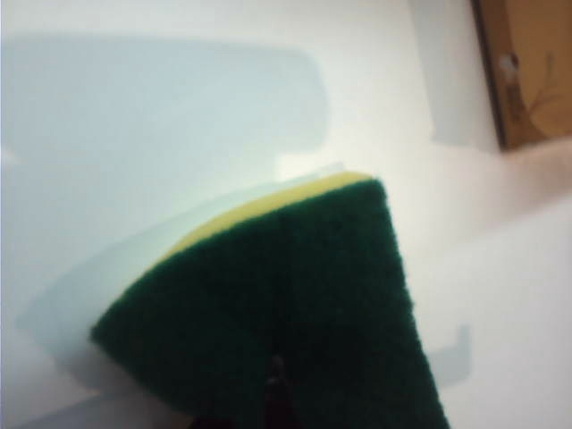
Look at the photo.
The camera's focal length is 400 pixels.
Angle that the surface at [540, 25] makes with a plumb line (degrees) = 2
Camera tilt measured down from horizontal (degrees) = 66
